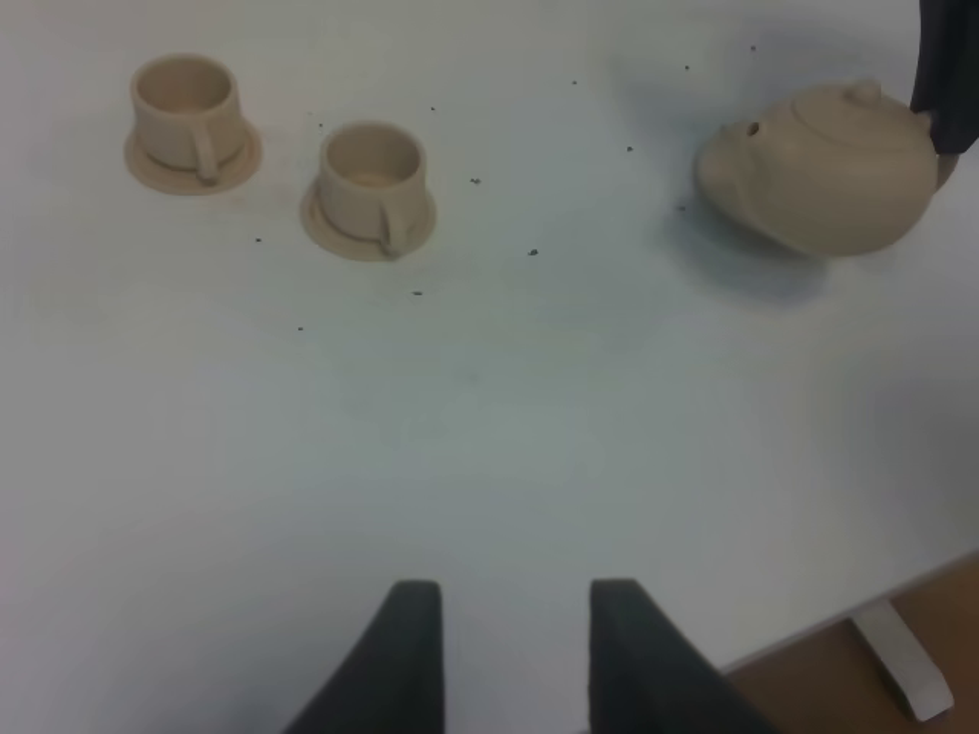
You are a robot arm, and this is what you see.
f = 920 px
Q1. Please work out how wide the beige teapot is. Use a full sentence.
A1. Side to side, the width of the beige teapot is about 91mm.

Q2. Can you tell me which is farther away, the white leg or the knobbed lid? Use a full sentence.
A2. Depth comparison of the white leg and the knobbed lid: the farther is the white leg.

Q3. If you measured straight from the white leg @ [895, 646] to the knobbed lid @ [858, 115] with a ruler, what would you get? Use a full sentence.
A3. Measured point to point, the white leg @ [895, 646] and the knobbed lid @ [858, 115] are 534mm apart.

